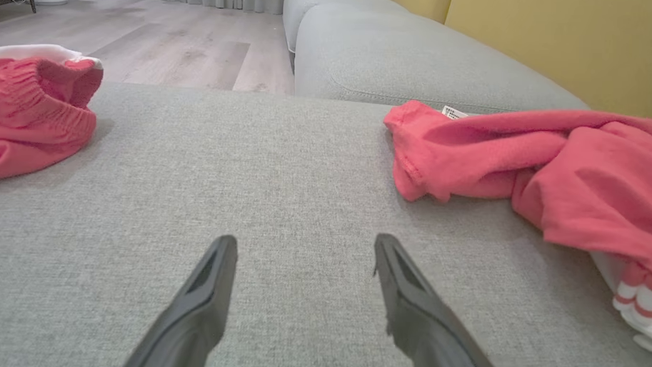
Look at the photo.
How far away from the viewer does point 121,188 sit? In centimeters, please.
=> 20.7cm
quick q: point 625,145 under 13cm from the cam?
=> No
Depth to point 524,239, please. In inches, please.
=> 8.7in
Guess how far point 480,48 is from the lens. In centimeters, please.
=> 95.4cm
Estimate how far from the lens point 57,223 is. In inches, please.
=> 6.9in
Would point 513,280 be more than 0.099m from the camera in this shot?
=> Yes
